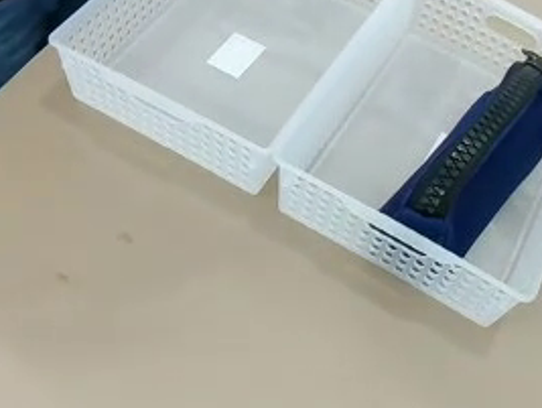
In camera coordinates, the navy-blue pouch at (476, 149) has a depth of 21.0 in.
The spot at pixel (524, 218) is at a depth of 24.1 in.
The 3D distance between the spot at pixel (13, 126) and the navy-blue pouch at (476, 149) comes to 15.2 in.
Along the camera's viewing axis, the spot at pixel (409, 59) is 27.5 in out.
